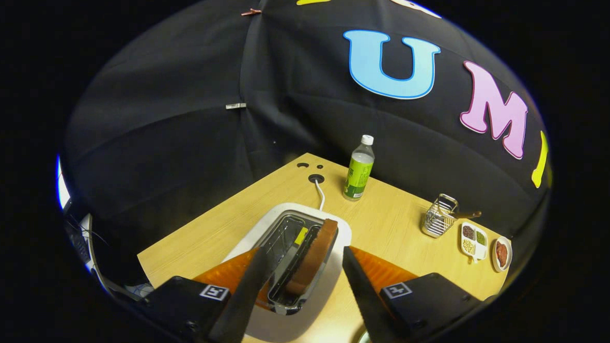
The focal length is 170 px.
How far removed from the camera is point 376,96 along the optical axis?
496 millimetres

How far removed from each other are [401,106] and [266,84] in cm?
57.3

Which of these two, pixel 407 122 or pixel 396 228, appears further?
pixel 407 122

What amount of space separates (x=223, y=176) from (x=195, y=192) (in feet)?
0.563

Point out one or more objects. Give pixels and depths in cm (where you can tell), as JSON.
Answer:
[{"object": "wooden handle", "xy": [466, 215]}, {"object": "white cord", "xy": [321, 196]}, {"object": "toaster", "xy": [287, 268]}, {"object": "bottle", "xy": [358, 168], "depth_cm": 43.7}, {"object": "wire basket", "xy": [440, 216]}, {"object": "wooden table", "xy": [386, 221], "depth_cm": 40.9}]

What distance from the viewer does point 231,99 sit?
2.154ft

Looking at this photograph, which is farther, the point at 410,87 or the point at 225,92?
the point at 225,92

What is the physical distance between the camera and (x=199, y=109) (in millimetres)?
551

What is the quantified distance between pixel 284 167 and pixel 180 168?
452 millimetres

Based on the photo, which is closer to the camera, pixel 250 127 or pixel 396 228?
pixel 396 228

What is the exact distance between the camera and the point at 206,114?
59.1 centimetres

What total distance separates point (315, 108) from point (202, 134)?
1.605ft

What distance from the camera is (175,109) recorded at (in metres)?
0.466

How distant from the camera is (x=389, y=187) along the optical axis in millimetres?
581

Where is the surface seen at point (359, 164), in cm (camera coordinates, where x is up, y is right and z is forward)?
(2.4, 14.4, 43.0)

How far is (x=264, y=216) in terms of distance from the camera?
22.1 cm

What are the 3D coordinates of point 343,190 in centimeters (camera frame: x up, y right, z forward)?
(-7.1, 12.5, 53.8)

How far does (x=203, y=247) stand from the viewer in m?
0.295
